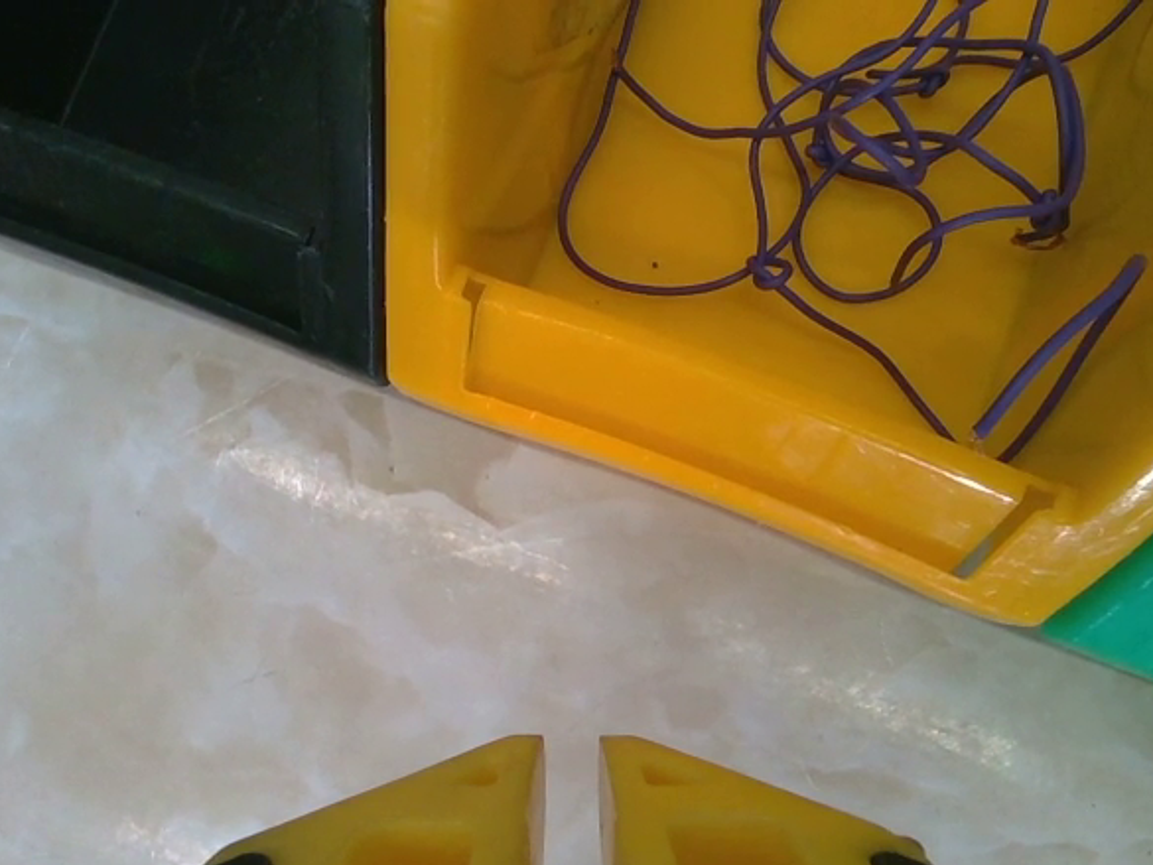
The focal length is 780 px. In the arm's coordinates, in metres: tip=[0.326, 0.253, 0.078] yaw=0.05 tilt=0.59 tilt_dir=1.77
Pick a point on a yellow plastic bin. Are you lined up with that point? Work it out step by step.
Yellow plastic bin: at (722, 399)
Going straight down, the gripper lands at: (603, 695)
Error right in the picture ≈ 0.022 m
Error up in the picture ≈ 0.052 m
Picture right, in the arm's axes = (cos(yaw), sin(yaw)) = (cos(0.05), sin(0.05)) = (0.999, 0.050)
Picture up, in the arm's axes = (-sin(yaw), cos(yaw)) = (-0.050, 0.999)
Move = error right × picture right + error up × picture up = 0.022 × (0.999, 0.050) + 0.052 × (-0.050, 0.999) = (0.019, 0.053) m
Target = tip + move = (0.326, 0.253) + (0.019, 0.053) = (0.345, 0.306) m
Distance to move = √(0.019² + 0.053²) = 0.056 m
Lined up (within 0.02 m)? 0.056 ≥ 0.02, so no
